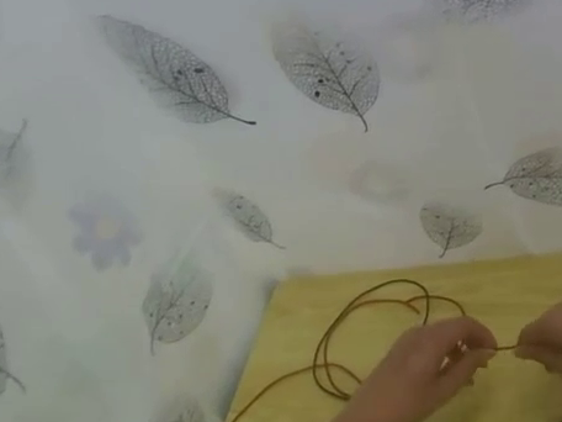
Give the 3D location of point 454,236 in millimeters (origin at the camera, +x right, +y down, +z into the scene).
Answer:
(220, 39, 731)

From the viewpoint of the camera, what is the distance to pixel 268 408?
28.73 inches

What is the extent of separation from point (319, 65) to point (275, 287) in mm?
407

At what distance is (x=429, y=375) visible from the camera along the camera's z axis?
1.655ft

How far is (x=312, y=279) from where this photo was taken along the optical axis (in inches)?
33.08

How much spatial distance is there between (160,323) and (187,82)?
30.0cm

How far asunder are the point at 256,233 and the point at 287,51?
1.015 feet

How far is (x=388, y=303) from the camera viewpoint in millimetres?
758

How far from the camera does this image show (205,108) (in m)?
0.65

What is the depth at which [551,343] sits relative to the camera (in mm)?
470

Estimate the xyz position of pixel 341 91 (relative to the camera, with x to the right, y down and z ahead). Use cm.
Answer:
(5.9, -13.4, 59.2)

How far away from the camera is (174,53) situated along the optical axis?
607 mm

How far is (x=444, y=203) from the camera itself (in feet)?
2.28

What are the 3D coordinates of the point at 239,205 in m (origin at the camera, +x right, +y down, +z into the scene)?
(-0.049, -0.008, 0.772)

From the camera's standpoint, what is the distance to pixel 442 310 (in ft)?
2.38
